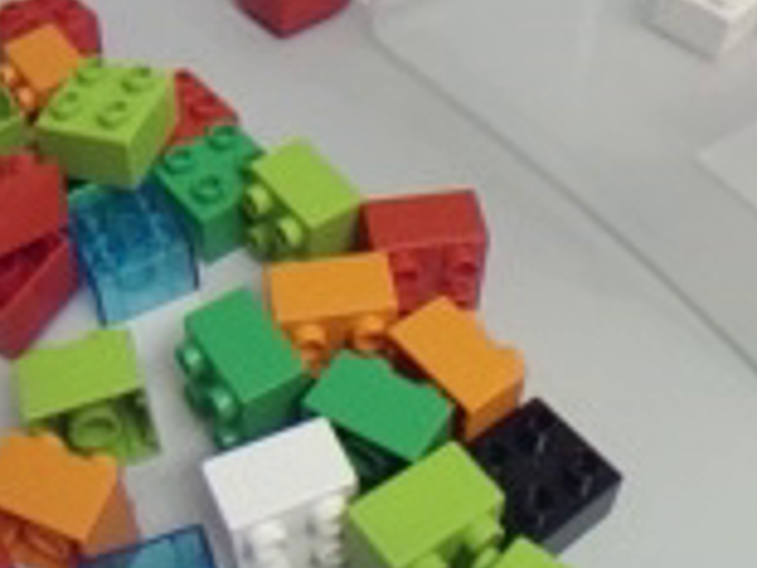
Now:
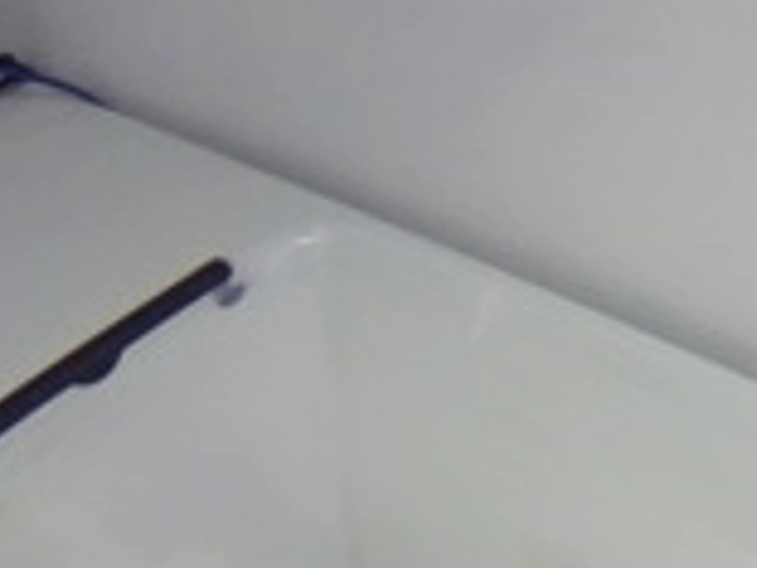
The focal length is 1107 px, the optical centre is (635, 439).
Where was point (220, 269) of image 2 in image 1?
out of view
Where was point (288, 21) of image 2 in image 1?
out of view
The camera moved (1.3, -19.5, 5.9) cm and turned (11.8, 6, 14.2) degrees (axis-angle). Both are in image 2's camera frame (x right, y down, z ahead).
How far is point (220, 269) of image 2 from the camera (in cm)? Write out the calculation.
In image 1: out of view, so can't triangulate
Depth by eye: about 28.9 cm
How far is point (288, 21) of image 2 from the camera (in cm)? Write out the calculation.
In image 1: out of view, so can't triangulate
Depth by eye: about 62.1 cm
